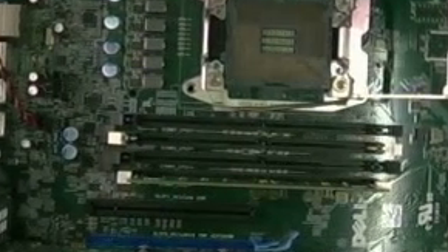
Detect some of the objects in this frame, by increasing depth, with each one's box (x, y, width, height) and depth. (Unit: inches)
black RAM slot: [88, 199, 167, 22]; 13.2 in
black RAM slot: [122, 114, 281, 24]; 13.2 in
black RAM slot: [131, 170, 254, 19]; 13.3 in
black RAM slot: [120, 148, 275, 19]; 13.4 in
black RAM slot: [128, 161, 272, 20]; 13.4 in
black RAM slot: [127, 131, 259, 25]; 13.4 in

